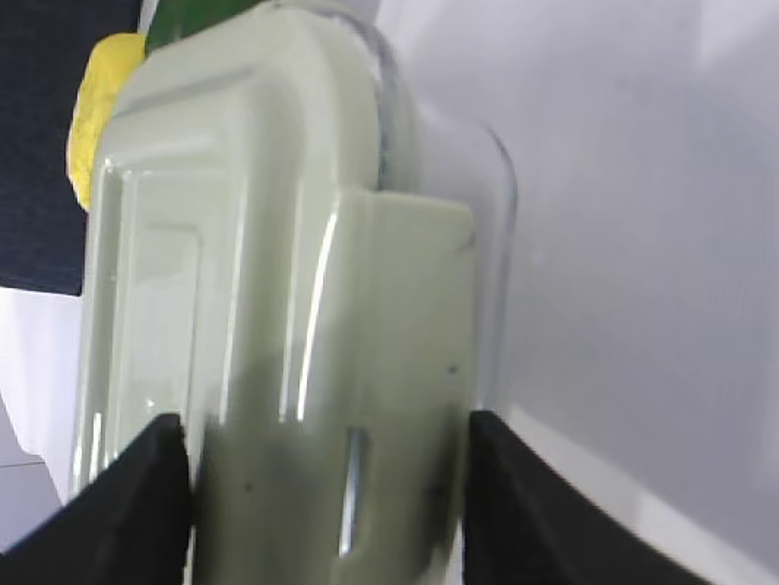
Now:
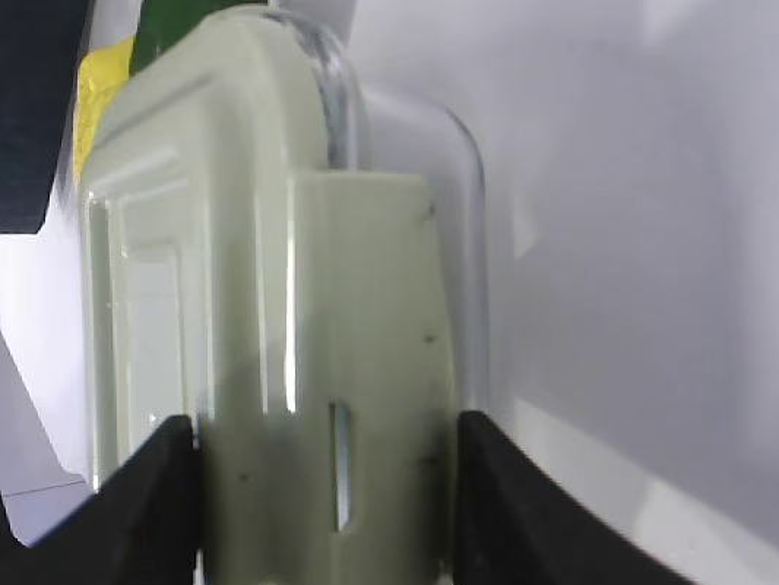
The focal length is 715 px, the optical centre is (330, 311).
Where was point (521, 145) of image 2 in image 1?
[550, 163]
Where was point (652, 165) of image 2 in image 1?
[684, 195]
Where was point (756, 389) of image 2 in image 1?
[768, 422]
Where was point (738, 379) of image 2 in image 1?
[752, 411]
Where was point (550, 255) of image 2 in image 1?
[570, 273]
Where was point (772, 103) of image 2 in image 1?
out of view
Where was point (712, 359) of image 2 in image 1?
[727, 389]
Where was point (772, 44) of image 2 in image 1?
out of view
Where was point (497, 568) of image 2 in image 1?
on the gripper
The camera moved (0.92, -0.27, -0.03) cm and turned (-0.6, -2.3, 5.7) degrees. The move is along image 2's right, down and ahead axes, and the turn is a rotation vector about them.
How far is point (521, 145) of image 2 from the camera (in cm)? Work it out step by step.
Same point in image 1: (550, 163)
Lens distortion: small
With the camera's turn undone = (550, 163) rotated by (0.6, 2.3, -5.7) degrees = (566, 130)
Shift in x = 566 - 521 = 45 px
Pixels from centre = 566 - 330 = 236 px
Depth = (focal length * move right - pixels from centre * move ahead) / shift = (715 * 0.92 - 236 * (-0.03)) / 45 = (657.8 - (-7.08)) / 45 = 664.88 / 45 = 14.8 cm
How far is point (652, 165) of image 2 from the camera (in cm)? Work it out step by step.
Same point in image 1: (684, 195)
Lens distortion: small
With the camera's turn undone = (684, 195) rotated by (0.6, 2.3, -5.7) degrees = (707, 148)
Shift in x = 707 - 652 = 55 px
Pixels from centre = 707 - 330 = 377 px
Depth = (focal length * move right - pixels from centre * move ahead) / shift = (715 * 0.92 - 377 * (-0.03)) / 55 = (657.8 - (-11.31)) / 55 = 669.11 / 55 = 12.2 cm
